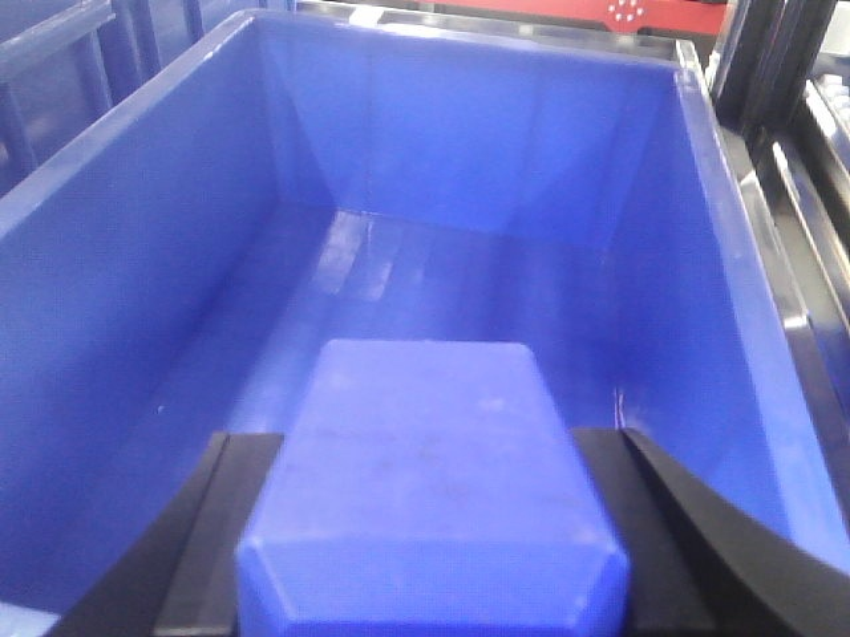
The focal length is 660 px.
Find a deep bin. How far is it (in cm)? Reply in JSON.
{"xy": [314, 182], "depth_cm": 60.4}
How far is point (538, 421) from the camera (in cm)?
8.8
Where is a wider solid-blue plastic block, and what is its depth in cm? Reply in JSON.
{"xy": [429, 504], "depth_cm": 7.1}
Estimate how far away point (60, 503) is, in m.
0.355
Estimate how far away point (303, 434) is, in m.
0.086
